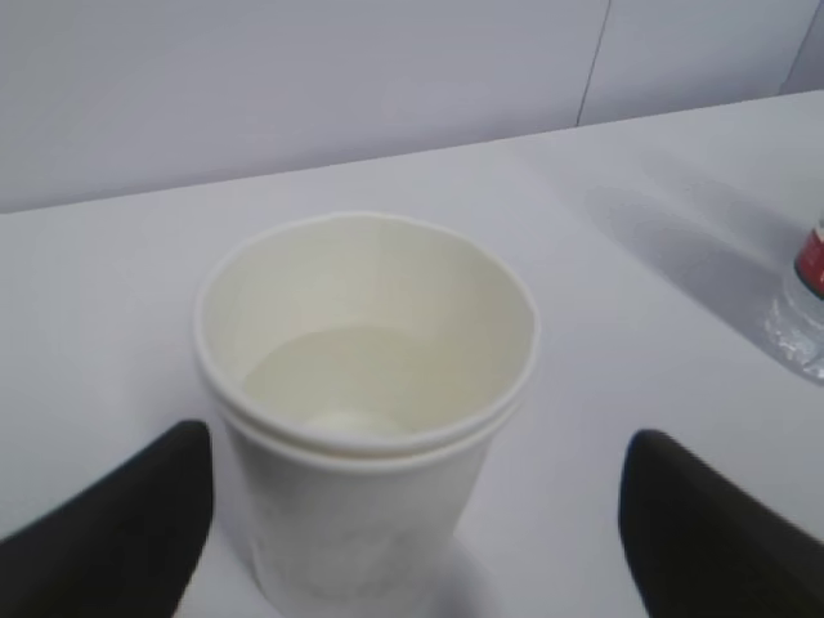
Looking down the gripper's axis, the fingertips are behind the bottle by 14 centimeters.
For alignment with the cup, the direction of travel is left.
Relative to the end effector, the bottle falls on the right.
